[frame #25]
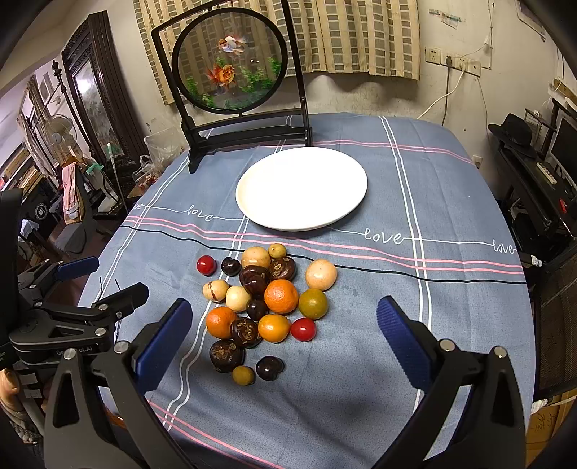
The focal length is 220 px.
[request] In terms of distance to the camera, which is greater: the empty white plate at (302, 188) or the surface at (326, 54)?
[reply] the surface at (326, 54)
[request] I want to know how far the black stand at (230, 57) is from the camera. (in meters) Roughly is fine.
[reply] roughly 0.39 m
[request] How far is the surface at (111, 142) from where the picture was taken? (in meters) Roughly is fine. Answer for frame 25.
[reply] roughly 1.20 m
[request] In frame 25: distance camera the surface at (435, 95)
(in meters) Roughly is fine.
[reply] roughly 0.77 m
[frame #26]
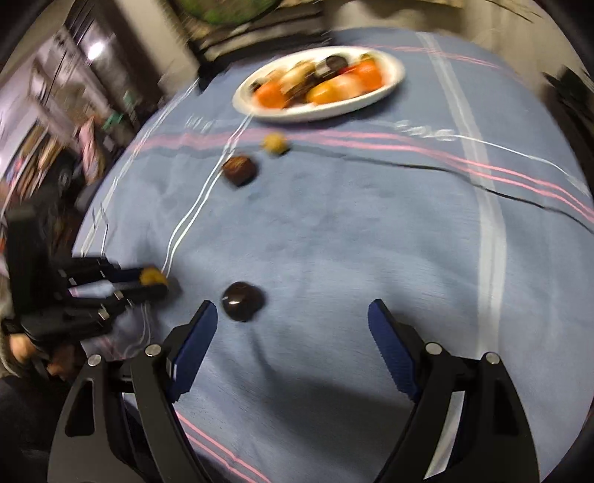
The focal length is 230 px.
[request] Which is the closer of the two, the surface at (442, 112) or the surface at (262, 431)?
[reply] the surface at (262, 431)
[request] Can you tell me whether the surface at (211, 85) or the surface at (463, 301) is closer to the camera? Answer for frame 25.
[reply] the surface at (463, 301)
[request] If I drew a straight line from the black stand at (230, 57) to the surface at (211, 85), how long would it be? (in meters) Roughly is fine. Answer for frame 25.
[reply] roughly 0.09 m
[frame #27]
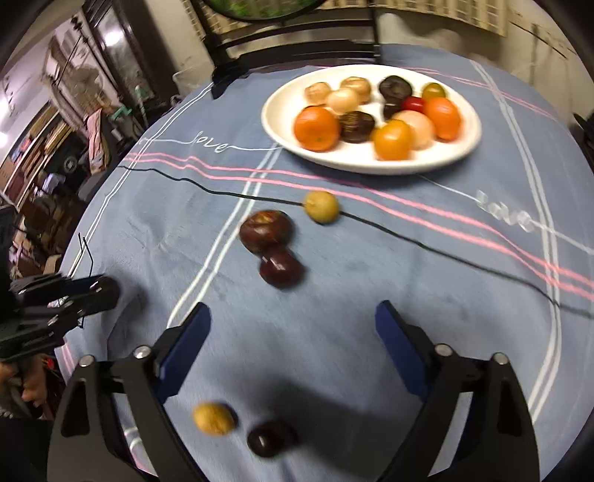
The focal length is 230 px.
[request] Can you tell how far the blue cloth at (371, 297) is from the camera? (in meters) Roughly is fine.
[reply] roughly 0.15 m
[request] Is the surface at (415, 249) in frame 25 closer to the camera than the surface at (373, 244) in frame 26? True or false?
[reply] false
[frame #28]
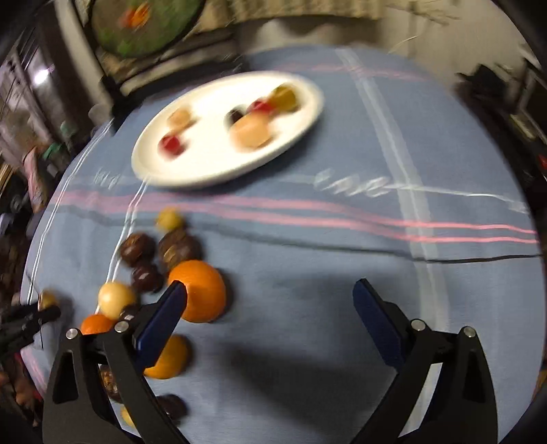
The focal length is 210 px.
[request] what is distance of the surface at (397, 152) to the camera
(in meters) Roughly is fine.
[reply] roughly 0.19 m
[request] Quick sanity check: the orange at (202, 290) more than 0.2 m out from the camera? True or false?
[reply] false
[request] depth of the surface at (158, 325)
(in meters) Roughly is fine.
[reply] roughly 0.07 m
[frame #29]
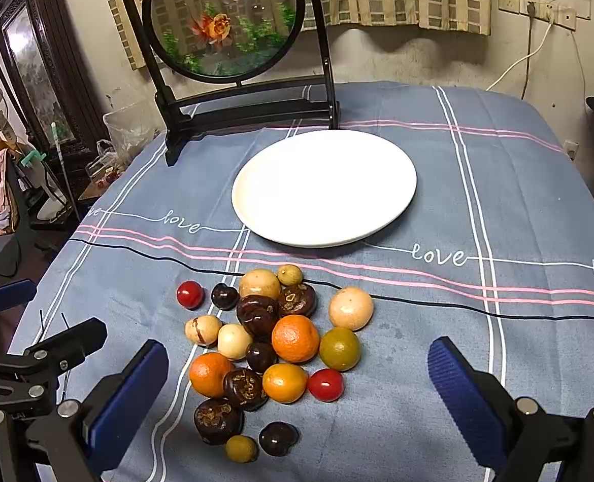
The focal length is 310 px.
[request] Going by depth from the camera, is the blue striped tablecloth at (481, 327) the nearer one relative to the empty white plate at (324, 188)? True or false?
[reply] true
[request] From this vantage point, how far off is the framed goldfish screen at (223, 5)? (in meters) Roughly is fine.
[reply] roughly 0.41 m
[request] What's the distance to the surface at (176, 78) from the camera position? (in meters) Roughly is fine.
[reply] roughly 1.23 m
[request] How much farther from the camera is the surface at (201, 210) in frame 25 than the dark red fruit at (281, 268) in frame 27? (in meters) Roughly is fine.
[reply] 0.31 m
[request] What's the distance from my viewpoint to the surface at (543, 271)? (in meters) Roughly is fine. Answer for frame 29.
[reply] roughly 0.28 m
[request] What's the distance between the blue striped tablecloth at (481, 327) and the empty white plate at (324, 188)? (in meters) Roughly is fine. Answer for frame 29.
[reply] roughly 0.29 m
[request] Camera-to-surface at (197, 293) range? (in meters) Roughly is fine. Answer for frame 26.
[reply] roughly 0.20 m
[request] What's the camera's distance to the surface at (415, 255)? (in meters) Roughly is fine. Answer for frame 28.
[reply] roughly 0.14 m
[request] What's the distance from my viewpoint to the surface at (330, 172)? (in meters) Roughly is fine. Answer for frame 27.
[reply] roughly 0.21 m
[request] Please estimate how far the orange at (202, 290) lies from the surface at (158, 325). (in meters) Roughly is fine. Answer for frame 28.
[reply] roughly 0.06 m
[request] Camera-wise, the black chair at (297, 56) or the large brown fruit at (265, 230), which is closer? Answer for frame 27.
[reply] the large brown fruit
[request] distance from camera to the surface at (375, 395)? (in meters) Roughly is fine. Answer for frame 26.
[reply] roughly 0.12 m
